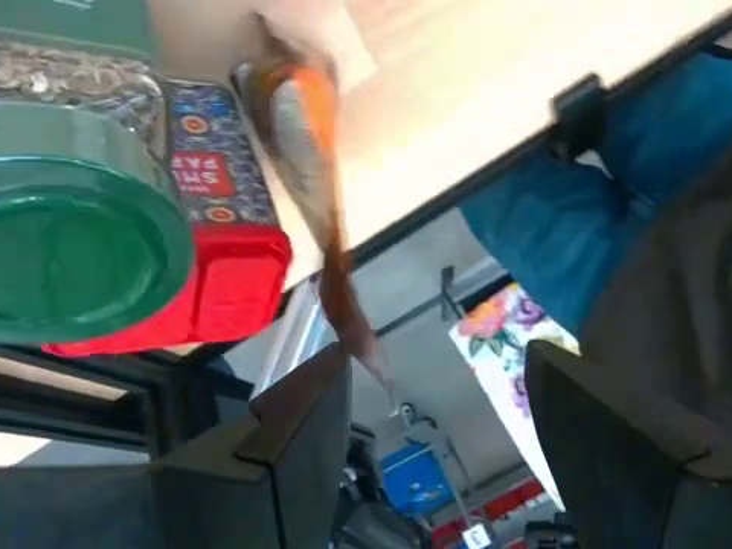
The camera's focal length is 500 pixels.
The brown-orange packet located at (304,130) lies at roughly 136 millimeters from the camera.
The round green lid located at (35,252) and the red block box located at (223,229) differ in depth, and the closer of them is the round green lid.
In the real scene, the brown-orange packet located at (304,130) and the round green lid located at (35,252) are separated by 74 millimeters, point to point.
